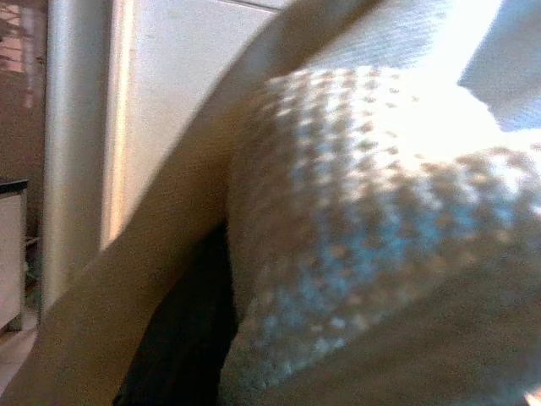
1. I'd like the distance from the camera to the spot at (317, 101). Roughly is fine.
2 inches from the camera.
2. distance from camera to the spot at (302, 63)? Roughly is fine.
It's roughly 3 inches from the lens.
3. How far away from the viewer does the spot at (161, 281) sit? Roughly is fine.
3 inches.
4. Please estimate how far the spot at (405, 29) lies from the spot at (317, 101). Roughly is fine.
Just about 1 inch.
5. Guess how far the spot at (231, 174) is from the lens. Roughly is fine.
3 inches or so.
6. Say whether the spot at (223, 320) is located less than 4 inches from the camera that shot this. True or false?
True
7. Is the spot at (405, 29) more distant from the camera than 1 inch? True or false?
True
